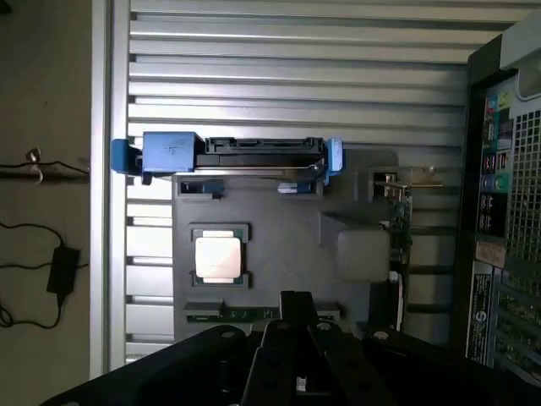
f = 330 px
Compute the depth of the point at <505, 278> in camera coordinates. Answer in a sentence.
Answer: That's 290 mm.
Checking: how far is the point at <373, 90> from my camera right now? Tell me briefly.
Answer: Roughly 320 mm.
So how far is the point at <505, 278> from the point at <57, 324>? Tell me briefly.
Answer: About 1389 mm.
What's the range from the camera to the point at <288, 128>? Tell me briefly.
Answer: 324 mm or so.
Which is nearest the camera out of the point at <150, 244> and the point at <57, 324>? Answer in a sentence.
Answer: That would be the point at <150, 244>.
